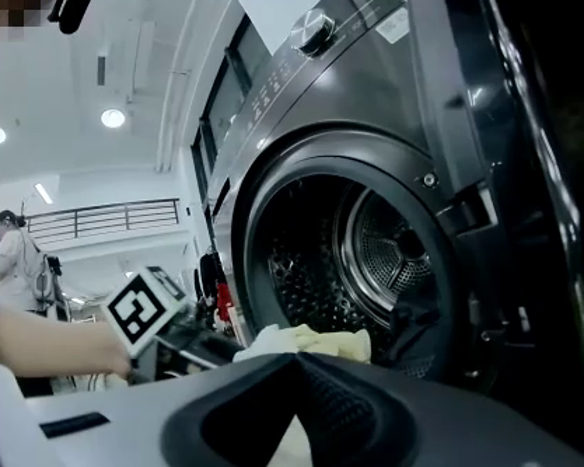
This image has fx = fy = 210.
Along the camera's viewing axis, point (129,86) is 3.31 m out.
Measured from the camera, the closer of point (413,309) and point (139,222) is point (413,309).
Of point (132,222) and point (170,98), the camera is closer to point (170,98).
The scene depth at point (376,199) is 0.69 m.
Point (107,219) appears at a camera distance of 4.24 m.
A string stretched from point (132,222) to point (413,309) would measure 6.00 m.
Taking depth into account, point (376,199) and point (107,219) are 5.98 m apart.
